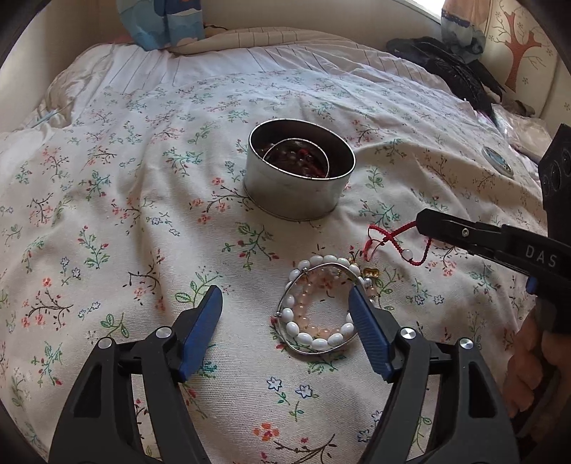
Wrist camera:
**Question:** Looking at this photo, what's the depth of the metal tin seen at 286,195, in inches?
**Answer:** 6.8in.

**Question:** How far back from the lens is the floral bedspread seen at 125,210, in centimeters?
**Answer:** 19.2cm.

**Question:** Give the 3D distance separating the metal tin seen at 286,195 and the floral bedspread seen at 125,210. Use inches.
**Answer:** 6.8in.

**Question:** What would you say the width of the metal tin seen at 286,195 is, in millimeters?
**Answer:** 85mm.

